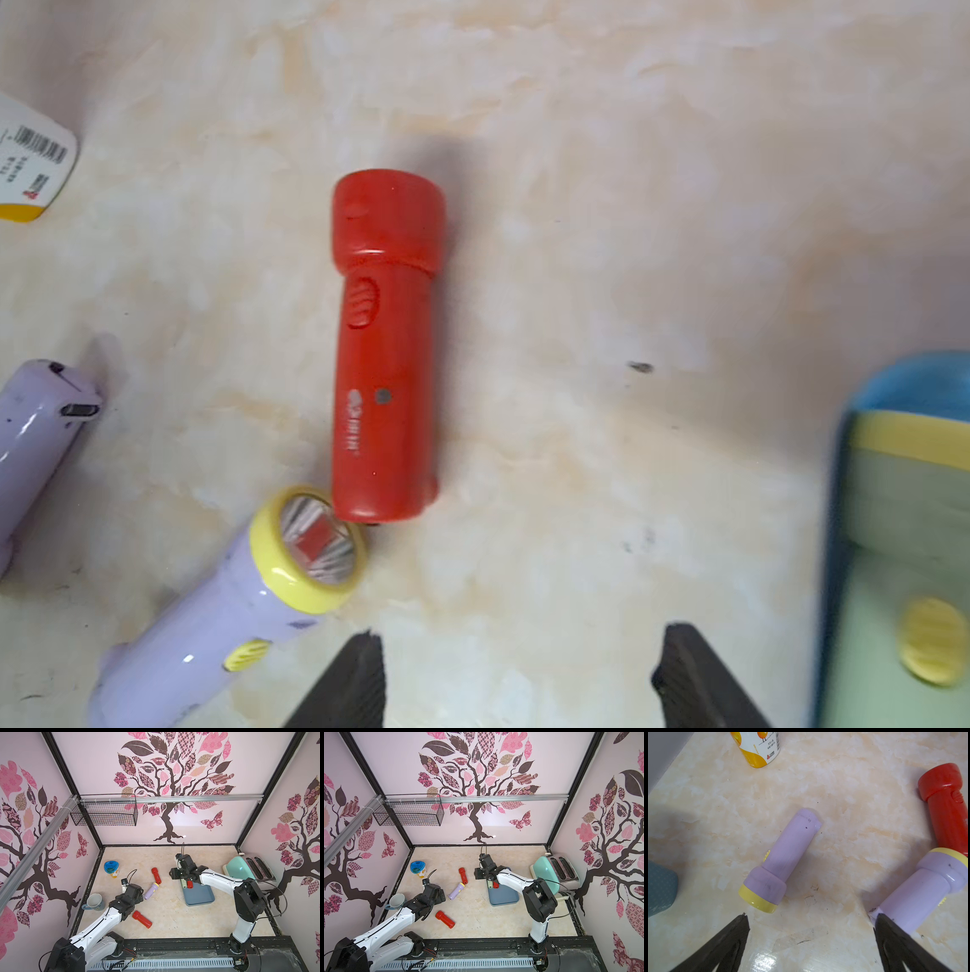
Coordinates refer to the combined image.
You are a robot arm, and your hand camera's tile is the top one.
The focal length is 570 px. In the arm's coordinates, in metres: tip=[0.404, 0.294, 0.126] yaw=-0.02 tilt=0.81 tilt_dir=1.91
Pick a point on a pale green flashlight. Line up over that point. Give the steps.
Pale green flashlight: pixel (936, 625)
Going straight down, the gripper lands at: (639, 591)
Gap right in the picture ~ 0.077 m
Gap up in the picture ~ 0.000 m
Picture right, in the arm's axes = (cos(yaw), sin(yaw)) = (cos(-0.02), sin(-0.02)) = (1.000, -0.020)
Picture up, in the arm's axes = (-sin(yaw), cos(yaw)) = (0.020, 1.000)
Move = gap right * picture right + gap up * picture up = 0.077 * (1.000, -0.020) + 0.000 * (0.020, 1.000) = (0.077, -0.002) m
Target = tip + move = (0.404, 0.294) + (0.077, -0.002) = (0.481, 0.292) m
Distance to move = sqrt(0.077**2 + (-0.002)**2) = 0.077 m
Lined up before moving (within 0.02 m)? 0.077 >= 0.02, so no
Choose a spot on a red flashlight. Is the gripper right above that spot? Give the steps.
Red flashlight: pixel (384, 353)
Going straight down, the gripper lands at: (639, 591)
Gap right in the picture ~ -0.086 m
Gap up in the picture ~ 0.076 m
Picture right, in the arm's axes = (cos(yaw), sin(yaw)) = (cos(-0.02), sin(-0.02)) = (1.000, -0.020)
Picture up, in the arm's axes = (-sin(yaw), cos(yaw)) = (0.020, 1.000)
Move = gap right * picture right + gap up * picture up = -0.086 * (1.000, -0.020) + 0.076 * (0.020, 1.000) = (-0.084, 0.078) m
Target = tip + move = (0.404, 0.294) + (-0.084, 0.078) = (0.320, 0.372) m
Distance to move = sqrt((-0.084)**2 + 0.078**2) = 0.115 m
Lined up (within 0.02 m)? 0.115 >= 0.02, so no
